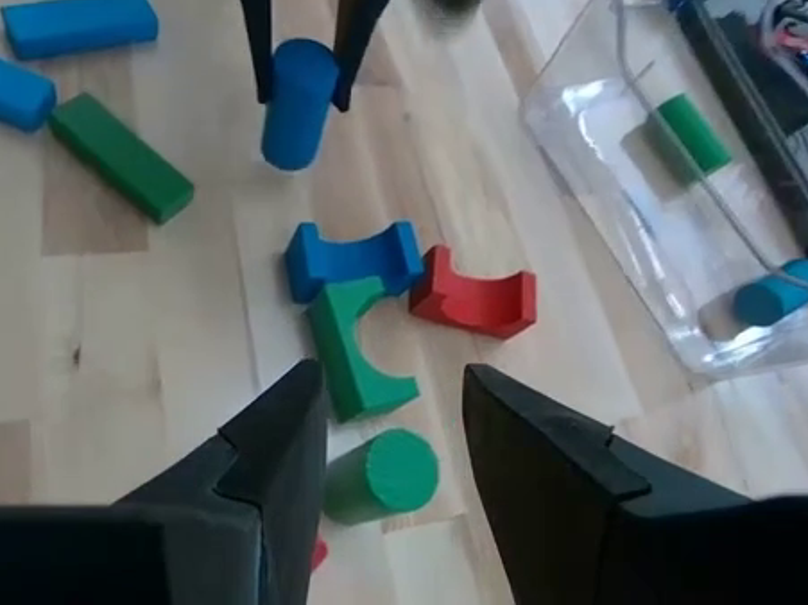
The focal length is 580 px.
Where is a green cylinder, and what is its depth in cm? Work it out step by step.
Pixel: (380, 471)
Edge pixels: (369, 439), (388, 516)
Apparent span = √((388 − 369)² + (516 − 439)²) = 79 px
Actual span ≈ 2.7 cm
Distance = focal length × actual span / apparent span = 580 × 2.7 / 79 = 19.8 cm
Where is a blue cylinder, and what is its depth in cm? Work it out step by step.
Pixel: (298, 106)
Edge pixels: (270, 100), (328, 109)
Apparent span = √((328 − 270)² + (109 − 100)²) = 59 px
Actual span ≈ 2.7 cm
Distance = focal length × actual span / apparent span = 580 × 2.7 / 59 = 26.5 cm
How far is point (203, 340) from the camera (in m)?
0.267
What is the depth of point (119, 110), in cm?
30.5
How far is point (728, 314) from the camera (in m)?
0.394
